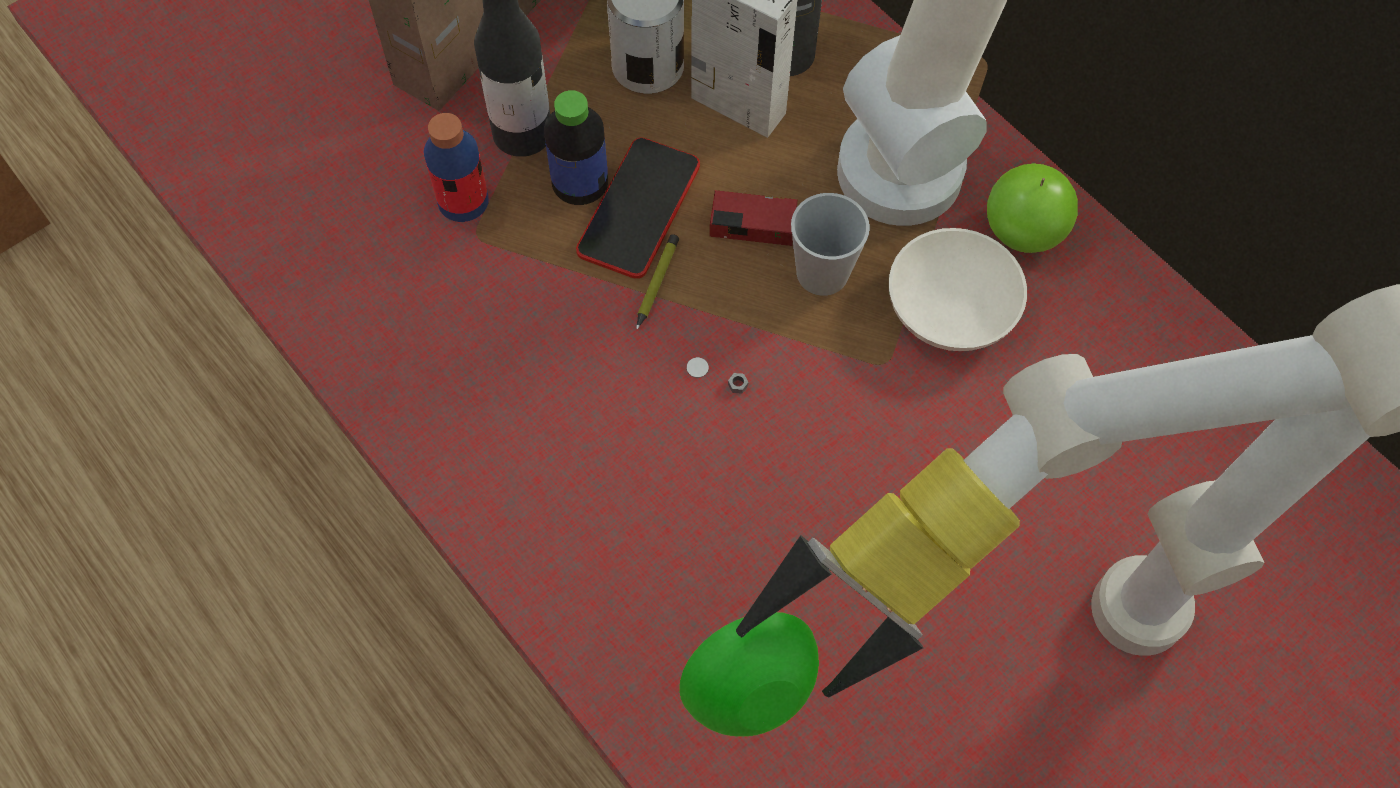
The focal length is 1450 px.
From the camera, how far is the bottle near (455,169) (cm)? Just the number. 132
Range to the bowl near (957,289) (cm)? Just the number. 137
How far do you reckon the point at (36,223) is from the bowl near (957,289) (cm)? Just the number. 177
